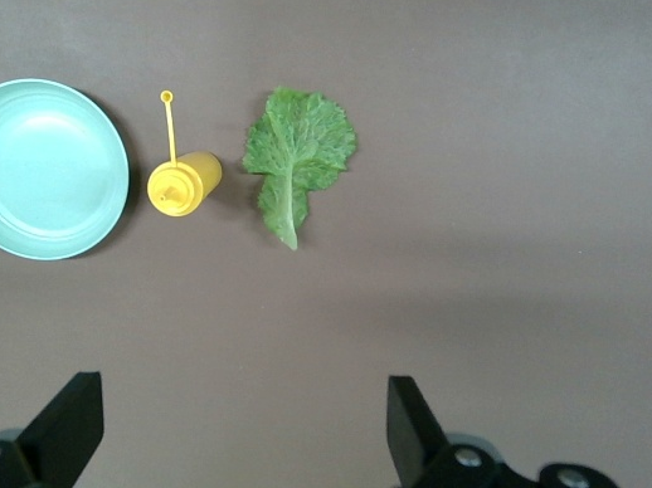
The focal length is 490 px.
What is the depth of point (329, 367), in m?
0.59
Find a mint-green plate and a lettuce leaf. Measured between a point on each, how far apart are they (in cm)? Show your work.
Mint-green plate: at (39, 172), depth ≈ 54.8 cm
Lettuce leaf: at (301, 144), depth ≈ 53.0 cm
Difference in the image plane ≈ 29.6 cm
Depth difference = 54.8 - 53.0 = 1.8 cm
Total distance = √(difference in the image plane² + depth difference²) = √(29.6² + 1.8²) = 29.7 cm
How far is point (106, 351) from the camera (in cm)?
59.3
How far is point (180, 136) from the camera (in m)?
0.55
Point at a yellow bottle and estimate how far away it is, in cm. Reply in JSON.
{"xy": [179, 185], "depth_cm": 40.3}
